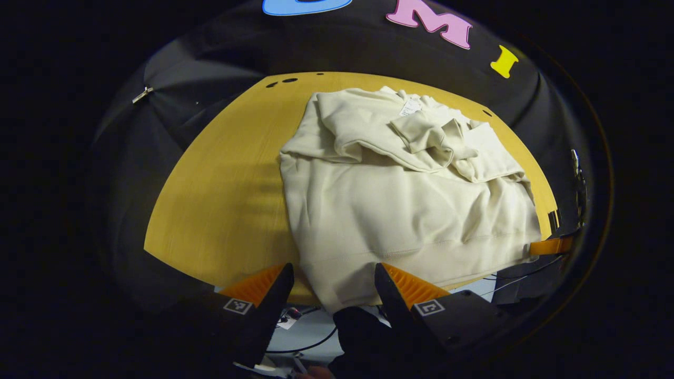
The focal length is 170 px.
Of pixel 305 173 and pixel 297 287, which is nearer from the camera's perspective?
pixel 297 287

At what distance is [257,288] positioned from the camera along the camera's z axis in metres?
0.087

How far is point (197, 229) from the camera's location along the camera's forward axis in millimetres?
157

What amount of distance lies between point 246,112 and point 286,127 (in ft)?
0.536

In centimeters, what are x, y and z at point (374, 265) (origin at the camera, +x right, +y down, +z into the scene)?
(3.5, 7.6, 14.0)

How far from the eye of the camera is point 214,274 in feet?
0.420

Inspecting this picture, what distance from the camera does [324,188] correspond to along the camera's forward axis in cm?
18.6

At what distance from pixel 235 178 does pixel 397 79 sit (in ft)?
2.323

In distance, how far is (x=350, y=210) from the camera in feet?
0.556

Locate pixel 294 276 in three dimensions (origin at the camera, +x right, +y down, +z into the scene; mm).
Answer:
(-40, 90, 138)

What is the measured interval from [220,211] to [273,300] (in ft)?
0.492

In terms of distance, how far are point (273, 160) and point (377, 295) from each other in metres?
0.228

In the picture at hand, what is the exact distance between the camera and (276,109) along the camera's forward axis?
12.55 inches

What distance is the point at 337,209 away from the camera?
6.73 inches

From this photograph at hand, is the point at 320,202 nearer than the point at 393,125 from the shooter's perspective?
Yes

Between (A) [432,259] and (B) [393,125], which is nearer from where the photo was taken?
(A) [432,259]

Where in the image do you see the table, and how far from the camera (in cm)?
(227, 178), 20.5 cm

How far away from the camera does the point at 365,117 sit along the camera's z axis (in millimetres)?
278

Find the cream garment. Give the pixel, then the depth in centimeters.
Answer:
(400, 206), 16.9 centimeters
